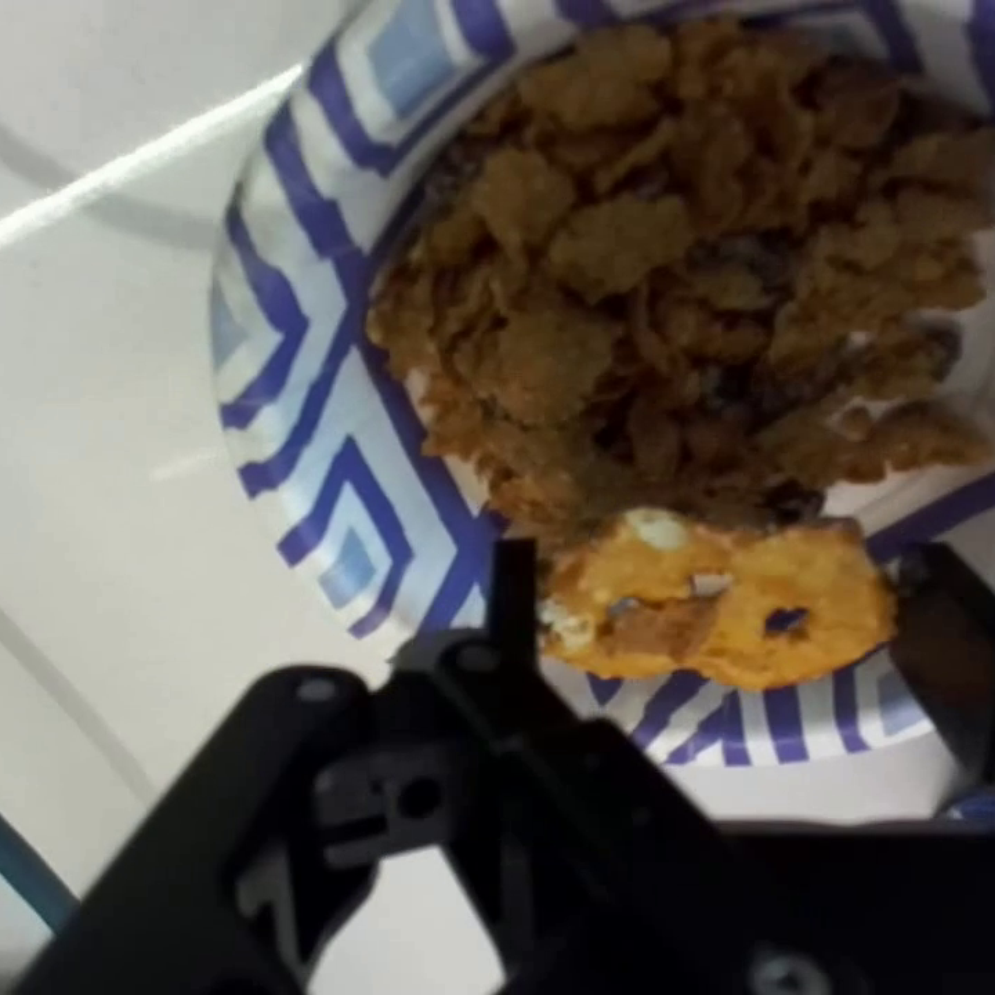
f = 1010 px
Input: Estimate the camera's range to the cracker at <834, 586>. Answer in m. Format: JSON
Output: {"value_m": 0.153}
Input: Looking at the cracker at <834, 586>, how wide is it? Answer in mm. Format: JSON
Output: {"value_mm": 31}
